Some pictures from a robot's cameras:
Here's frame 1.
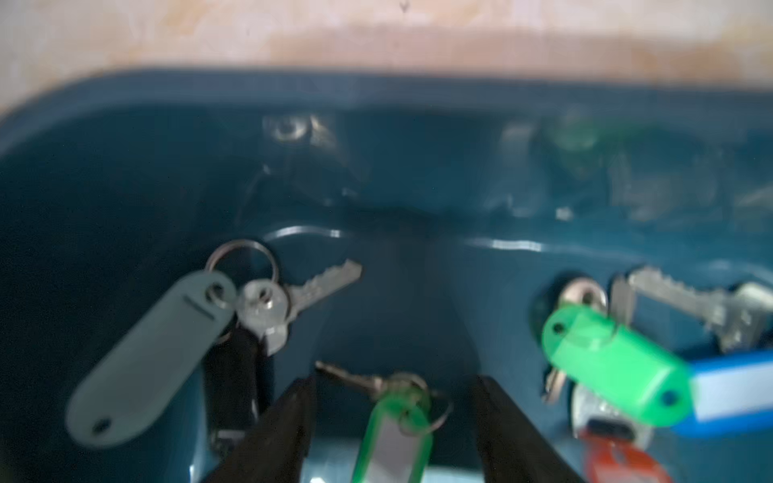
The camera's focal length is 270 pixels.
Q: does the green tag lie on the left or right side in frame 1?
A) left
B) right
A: B
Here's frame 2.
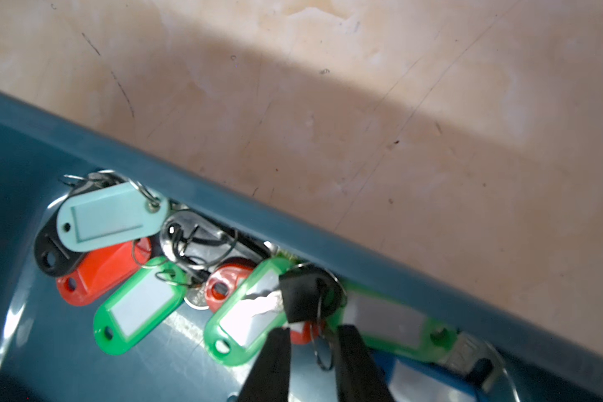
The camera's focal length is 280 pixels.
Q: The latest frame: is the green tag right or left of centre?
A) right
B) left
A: B
